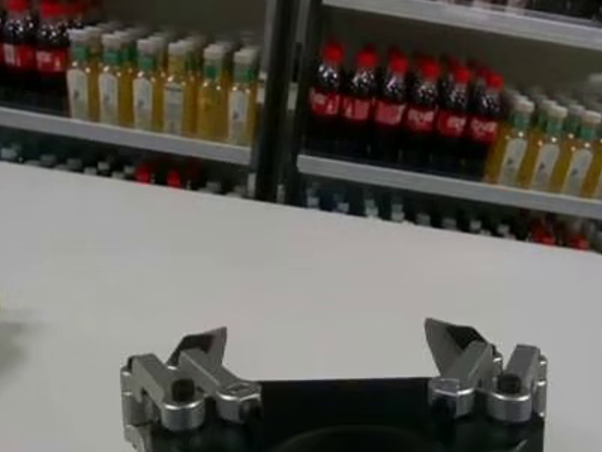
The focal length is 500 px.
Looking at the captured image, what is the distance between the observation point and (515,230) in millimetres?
1266

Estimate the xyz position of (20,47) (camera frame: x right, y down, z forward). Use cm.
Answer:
(-60.8, -38.7, 109.5)

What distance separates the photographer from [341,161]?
3.613 ft

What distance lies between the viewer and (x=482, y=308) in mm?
470

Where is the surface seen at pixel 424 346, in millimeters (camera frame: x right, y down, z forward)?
(101, 98, 402)

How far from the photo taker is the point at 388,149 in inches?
43.94

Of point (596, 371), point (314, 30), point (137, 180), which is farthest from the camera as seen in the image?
point (137, 180)

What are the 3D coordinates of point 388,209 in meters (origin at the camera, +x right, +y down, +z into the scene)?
(0.225, -0.042, 1.271)

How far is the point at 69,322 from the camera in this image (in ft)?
1.219

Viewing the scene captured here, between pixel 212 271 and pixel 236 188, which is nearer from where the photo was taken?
pixel 212 271

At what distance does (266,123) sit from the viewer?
100.8 centimetres

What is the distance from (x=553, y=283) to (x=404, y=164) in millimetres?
621

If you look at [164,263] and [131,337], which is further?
[164,263]

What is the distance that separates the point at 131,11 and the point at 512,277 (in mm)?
1233

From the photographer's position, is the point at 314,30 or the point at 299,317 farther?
the point at 314,30

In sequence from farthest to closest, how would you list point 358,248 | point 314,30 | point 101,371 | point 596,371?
point 314,30 > point 358,248 > point 596,371 > point 101,371

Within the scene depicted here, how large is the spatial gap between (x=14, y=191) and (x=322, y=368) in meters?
0.416

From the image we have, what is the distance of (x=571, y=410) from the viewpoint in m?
0.352

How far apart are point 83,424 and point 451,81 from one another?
992 millimetres

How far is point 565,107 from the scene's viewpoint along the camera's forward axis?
1079 millimetres

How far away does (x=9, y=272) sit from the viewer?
1.372 ft

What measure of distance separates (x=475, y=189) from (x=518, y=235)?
0.814 ft

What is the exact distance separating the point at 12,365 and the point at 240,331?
0.153 m
